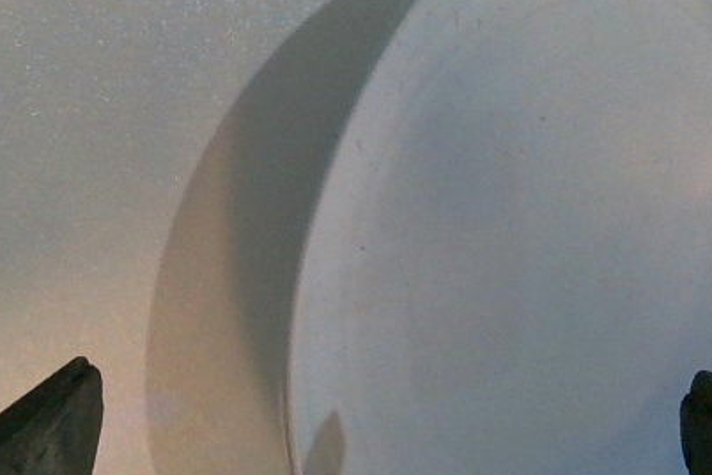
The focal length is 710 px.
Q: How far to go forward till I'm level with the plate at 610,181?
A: approximately 83 mm
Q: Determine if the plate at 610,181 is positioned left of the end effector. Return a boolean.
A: false
